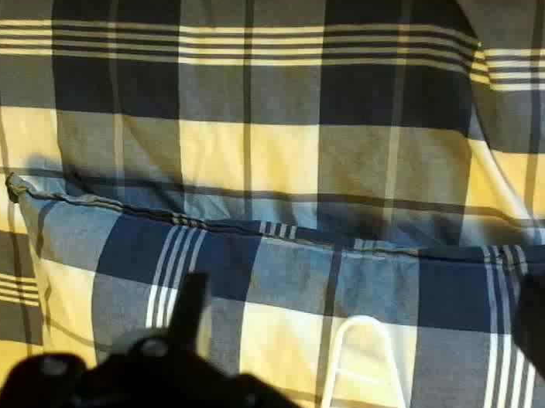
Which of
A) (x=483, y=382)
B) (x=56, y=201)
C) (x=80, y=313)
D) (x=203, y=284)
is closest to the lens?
(x=203, y=284)

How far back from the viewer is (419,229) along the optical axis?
23.27 inches

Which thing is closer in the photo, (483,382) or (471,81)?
(483,382)

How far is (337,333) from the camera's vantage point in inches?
19.79

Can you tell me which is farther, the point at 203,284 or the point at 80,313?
the point at 80,313

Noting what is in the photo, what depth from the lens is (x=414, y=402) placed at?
0.483 metres

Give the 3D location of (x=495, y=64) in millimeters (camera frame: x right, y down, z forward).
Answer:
(211, -132, 554)

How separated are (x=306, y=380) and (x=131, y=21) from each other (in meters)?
0.421

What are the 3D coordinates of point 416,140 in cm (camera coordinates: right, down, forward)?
(14.5, -6.4, 58.2)

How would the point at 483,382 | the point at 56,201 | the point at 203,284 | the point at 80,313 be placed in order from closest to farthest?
the point at 203,284 → the point at 483,382 → the point at 80,313 → the point at 56,201

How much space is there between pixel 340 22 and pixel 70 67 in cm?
30.6

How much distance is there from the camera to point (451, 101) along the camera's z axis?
56.9 cm

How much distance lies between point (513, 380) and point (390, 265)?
14.1cm

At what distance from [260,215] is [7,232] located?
33.4 centimetres

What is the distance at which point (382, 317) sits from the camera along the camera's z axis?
499mm

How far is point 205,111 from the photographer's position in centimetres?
62.3

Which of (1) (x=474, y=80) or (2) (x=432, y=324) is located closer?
(2) (x=432, y=324)

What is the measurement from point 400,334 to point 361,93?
0.805 feet

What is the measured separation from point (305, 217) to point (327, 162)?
2.53 inches

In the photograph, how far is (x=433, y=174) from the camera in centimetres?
58.3

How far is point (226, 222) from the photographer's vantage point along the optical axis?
23.41 inches

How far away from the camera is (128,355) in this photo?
0.364ft

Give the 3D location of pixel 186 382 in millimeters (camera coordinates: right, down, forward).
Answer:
(-15, 32, 100)
